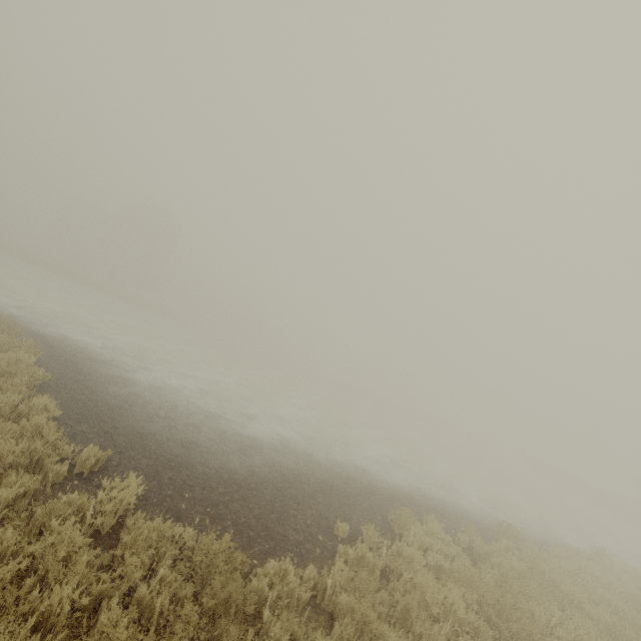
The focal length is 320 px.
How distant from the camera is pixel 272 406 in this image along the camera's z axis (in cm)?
1802

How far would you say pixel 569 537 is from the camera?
16.0m

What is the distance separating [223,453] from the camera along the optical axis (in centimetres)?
871

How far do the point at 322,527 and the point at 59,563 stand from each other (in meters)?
4.89

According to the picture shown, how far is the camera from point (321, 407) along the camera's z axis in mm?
25719

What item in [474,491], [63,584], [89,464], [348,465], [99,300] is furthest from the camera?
[99,300]

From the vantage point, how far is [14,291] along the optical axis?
19203mm

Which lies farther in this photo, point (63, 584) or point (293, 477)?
point (293, 477)

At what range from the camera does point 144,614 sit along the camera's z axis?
3.50 metres

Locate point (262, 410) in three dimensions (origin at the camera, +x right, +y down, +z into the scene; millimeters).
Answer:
(-2848, 4433, 15852)

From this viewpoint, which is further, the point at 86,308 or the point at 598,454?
the point at 598,454

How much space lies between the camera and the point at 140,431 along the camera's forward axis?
7945mm

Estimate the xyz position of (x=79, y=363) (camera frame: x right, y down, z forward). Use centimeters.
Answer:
(-828, 146, 1102)

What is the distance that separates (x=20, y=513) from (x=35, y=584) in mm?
1340

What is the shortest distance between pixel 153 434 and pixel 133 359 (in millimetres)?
8230

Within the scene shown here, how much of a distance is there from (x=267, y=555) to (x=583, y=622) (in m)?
6.40

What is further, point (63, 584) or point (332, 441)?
point (332, 441)

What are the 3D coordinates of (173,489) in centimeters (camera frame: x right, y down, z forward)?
(-280, 323, 612)

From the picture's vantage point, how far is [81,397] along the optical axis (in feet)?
27.7

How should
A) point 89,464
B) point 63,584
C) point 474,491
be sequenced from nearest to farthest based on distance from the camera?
point 63,584
point 89,464
point 474,491
